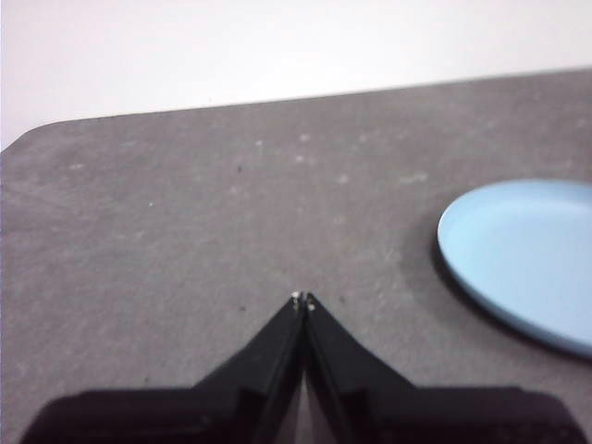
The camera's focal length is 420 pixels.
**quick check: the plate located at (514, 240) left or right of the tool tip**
right

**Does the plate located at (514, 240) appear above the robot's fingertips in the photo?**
yes

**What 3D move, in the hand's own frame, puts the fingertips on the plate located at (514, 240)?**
right: 176 millimetres, down: 65 millimetres and forward: 209 millimetres

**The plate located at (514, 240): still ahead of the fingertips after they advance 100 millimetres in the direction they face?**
yes

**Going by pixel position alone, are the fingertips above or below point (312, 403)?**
above

